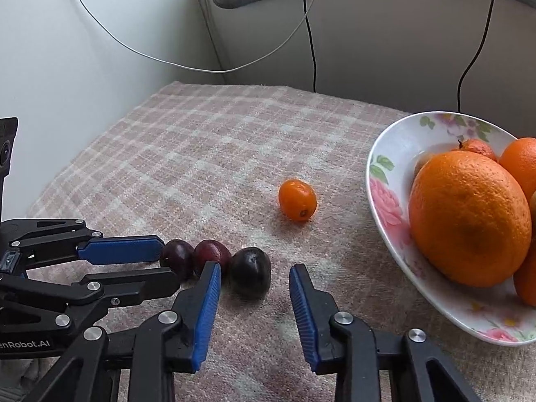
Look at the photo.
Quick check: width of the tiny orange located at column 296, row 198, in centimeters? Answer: 2.4 centimeters
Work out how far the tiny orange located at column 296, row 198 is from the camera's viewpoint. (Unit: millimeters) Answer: 151 millimeters
